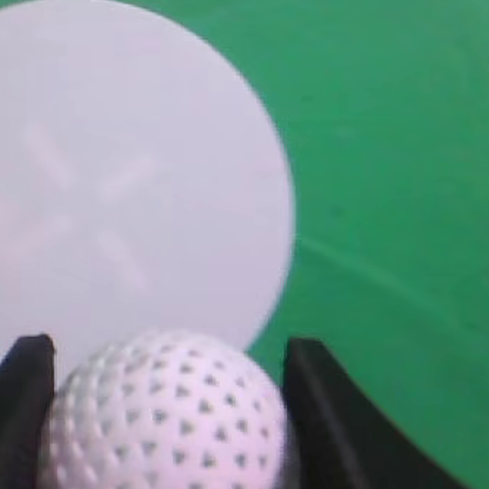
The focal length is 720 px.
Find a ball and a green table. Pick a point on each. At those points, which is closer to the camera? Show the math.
Ball: at (170, 460), depth: about 9.2 cm
Green table: at (456, 100), depth: about 20.0 cm
Compare the depths: 9.2 < 20.0
Closer to the camera: ball
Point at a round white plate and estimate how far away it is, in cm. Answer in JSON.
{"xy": [81, 183], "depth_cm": 20.7}
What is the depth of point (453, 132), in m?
0.200
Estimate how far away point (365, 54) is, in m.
0.203
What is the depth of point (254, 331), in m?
0.204
